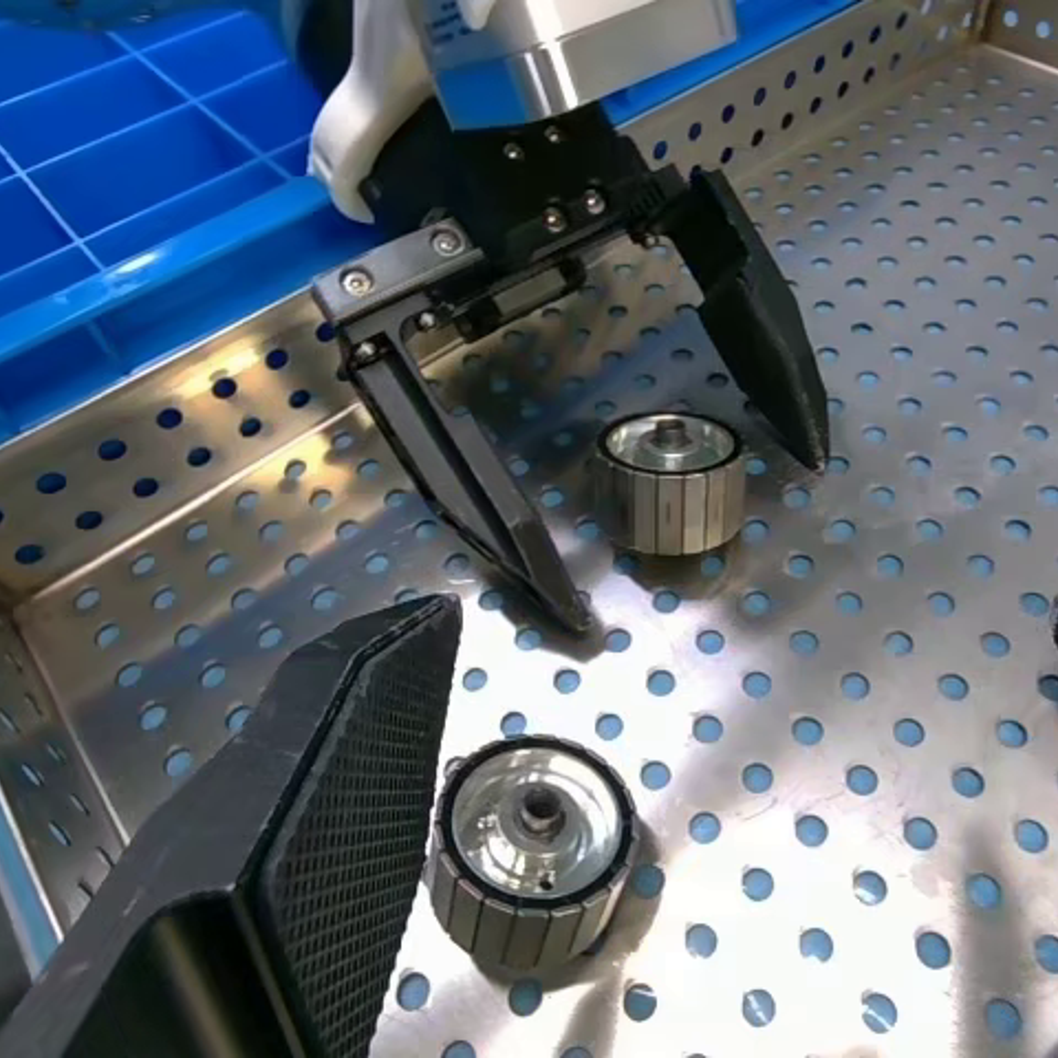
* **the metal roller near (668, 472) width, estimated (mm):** 34
